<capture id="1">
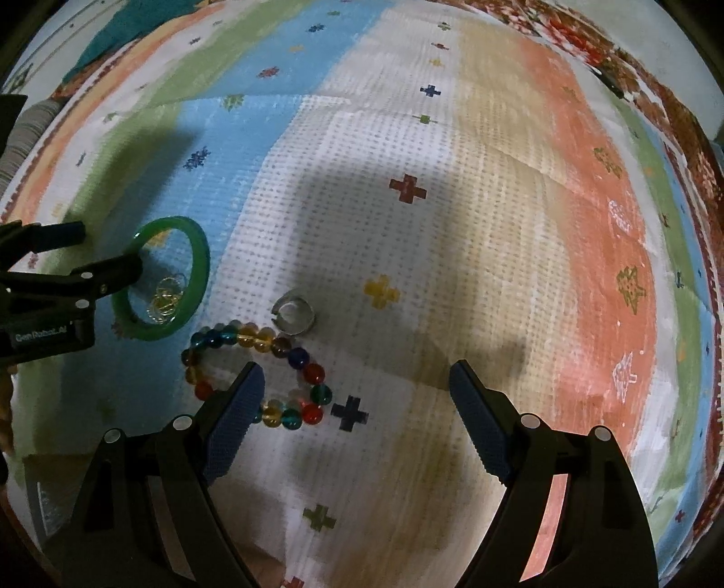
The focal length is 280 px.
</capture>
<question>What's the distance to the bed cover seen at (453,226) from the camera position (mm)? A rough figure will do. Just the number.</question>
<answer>137</answer>
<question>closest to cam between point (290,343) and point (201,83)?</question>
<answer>point (290,343)</answer>
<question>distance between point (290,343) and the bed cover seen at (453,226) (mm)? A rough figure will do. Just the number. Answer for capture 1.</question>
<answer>100</answer>
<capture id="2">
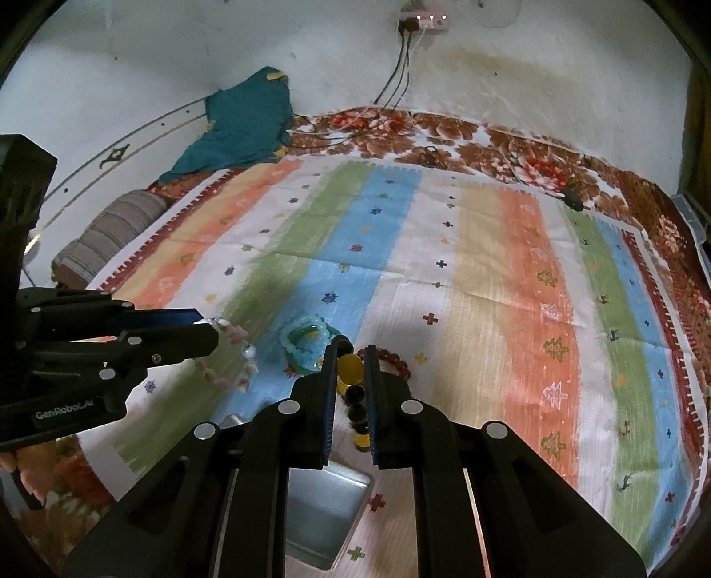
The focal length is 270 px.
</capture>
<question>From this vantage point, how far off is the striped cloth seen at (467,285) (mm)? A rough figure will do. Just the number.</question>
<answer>379</answer>
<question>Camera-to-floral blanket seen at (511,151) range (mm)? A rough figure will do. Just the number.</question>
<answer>662</answer>
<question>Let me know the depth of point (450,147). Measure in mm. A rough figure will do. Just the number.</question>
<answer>714</answer>
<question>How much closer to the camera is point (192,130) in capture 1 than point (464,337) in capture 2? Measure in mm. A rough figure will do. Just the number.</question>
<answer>169</answer>
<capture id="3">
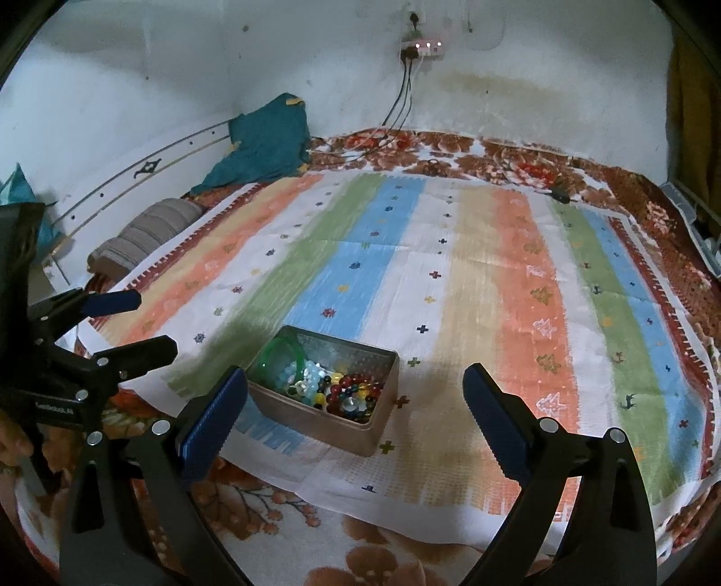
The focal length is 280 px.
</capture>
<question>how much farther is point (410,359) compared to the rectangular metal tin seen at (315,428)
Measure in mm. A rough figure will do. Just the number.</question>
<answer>97</answer>
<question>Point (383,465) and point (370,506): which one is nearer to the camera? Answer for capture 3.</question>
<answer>point (370,506)</answer>
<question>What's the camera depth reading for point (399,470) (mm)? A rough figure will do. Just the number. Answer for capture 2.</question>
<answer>226</answer>
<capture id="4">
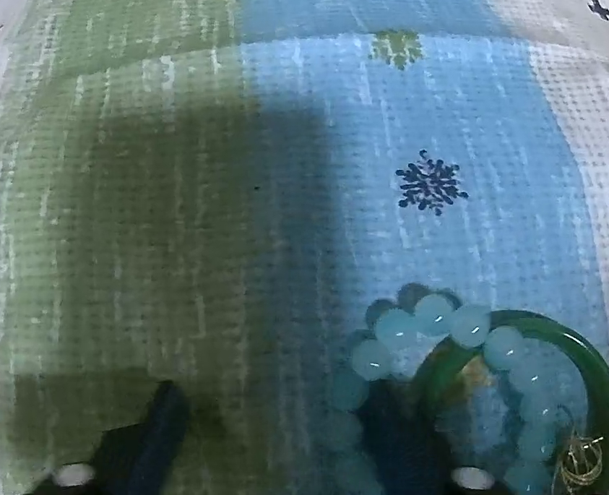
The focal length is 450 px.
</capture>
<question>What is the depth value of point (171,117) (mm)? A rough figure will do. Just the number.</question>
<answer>144</answer>
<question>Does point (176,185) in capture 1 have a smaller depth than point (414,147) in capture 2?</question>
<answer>yep</answer>
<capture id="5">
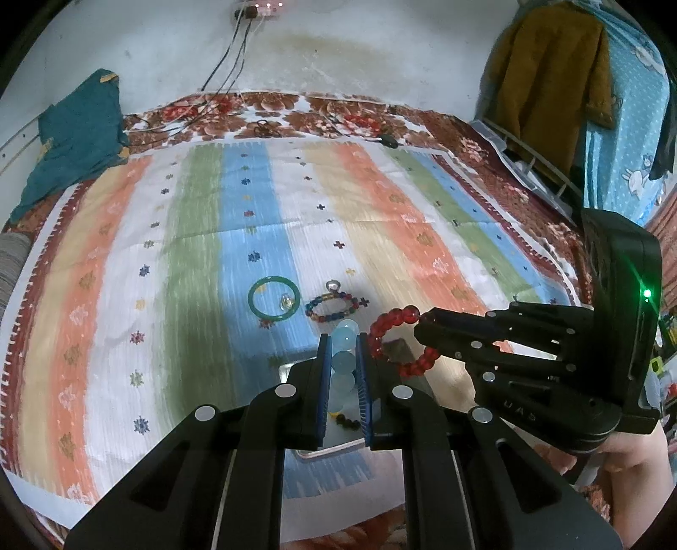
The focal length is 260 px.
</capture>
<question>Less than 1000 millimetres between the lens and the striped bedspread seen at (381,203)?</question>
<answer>yep</answer>
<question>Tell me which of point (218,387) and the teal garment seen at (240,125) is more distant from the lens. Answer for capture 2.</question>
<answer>teal garment seen at (240,125)</answer>
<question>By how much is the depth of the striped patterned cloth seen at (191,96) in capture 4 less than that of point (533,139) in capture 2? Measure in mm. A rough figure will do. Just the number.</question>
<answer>526</answer>
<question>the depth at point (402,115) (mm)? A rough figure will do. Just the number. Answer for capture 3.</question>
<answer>955</answer>
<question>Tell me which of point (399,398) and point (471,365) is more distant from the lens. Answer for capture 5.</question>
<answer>point (471,365)</answer>
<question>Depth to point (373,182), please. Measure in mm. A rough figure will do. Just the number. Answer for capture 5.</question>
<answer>619</answer>
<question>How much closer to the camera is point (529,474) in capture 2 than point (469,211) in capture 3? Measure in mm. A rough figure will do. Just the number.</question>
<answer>566</answer>
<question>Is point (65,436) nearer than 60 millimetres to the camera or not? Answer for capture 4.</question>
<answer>nope</answer>
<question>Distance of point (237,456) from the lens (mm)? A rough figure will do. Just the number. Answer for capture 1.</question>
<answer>107</answer>
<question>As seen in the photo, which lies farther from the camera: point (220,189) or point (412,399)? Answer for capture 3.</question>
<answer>point (220,189)</answer>
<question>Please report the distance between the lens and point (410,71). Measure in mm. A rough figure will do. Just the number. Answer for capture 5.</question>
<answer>862</answer>
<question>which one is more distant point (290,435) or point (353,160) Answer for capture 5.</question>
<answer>point (353,160)</answer>
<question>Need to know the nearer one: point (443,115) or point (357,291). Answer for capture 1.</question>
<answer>point (357,291)</answer>
